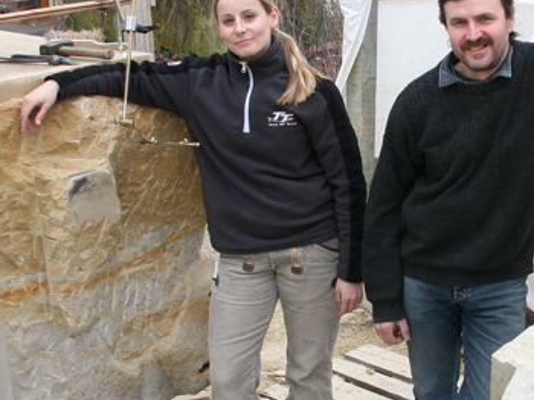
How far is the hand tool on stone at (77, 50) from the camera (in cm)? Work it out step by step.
Edge pixels: (39, 46), (114, 50)
Actual span: about 24.1 cm
Apparent span = sqrt((114 - 39)^2 + (50 - 46)^2) = 75 px
Focal length: about 990 px
Depth = focal length * actual span / apparent span = 990 * 24.1 / 75 = 318.1 cm
